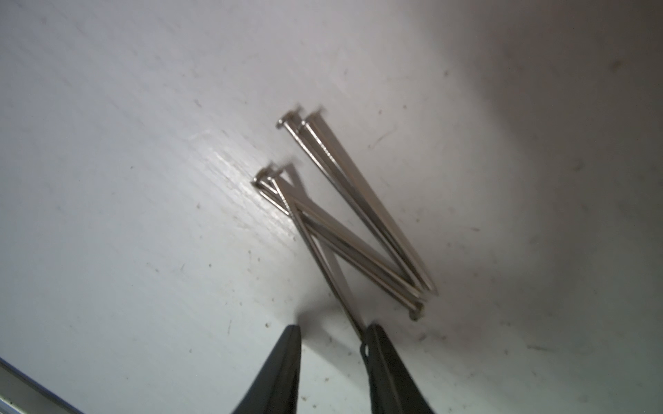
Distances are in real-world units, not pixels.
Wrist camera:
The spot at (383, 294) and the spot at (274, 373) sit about 4.4 centimetres from each other.
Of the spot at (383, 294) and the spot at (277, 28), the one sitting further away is the spot at (383, 294).
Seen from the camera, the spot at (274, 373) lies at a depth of 6.8 centimetres.
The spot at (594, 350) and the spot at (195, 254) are 15.4 centimetres apart.
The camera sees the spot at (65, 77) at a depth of 7.4 centimetres.
